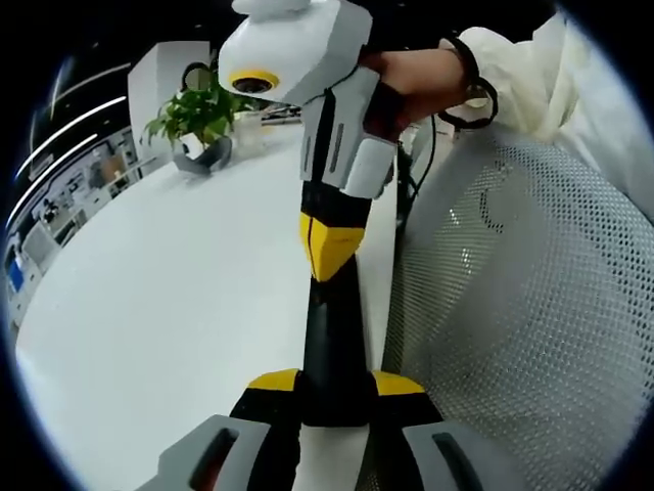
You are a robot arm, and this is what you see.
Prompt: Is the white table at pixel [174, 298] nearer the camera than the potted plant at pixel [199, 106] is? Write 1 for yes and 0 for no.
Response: 1

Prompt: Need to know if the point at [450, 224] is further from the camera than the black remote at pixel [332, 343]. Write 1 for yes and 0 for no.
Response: 1

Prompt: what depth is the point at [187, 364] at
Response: 12 cm

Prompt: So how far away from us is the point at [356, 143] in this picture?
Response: 9 cm

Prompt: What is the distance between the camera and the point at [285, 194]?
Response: 32 cm

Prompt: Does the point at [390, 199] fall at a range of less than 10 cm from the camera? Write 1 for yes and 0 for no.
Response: 0

